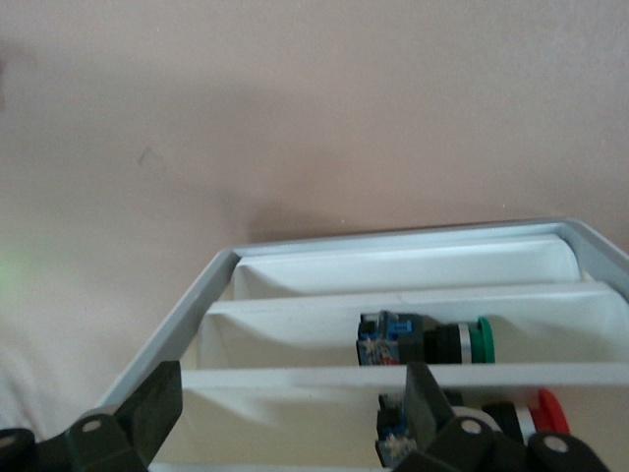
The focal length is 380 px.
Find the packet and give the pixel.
not in the image
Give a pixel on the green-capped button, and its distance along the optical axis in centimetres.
(x=433, y=339), 22.0 cm
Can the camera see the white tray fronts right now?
yes
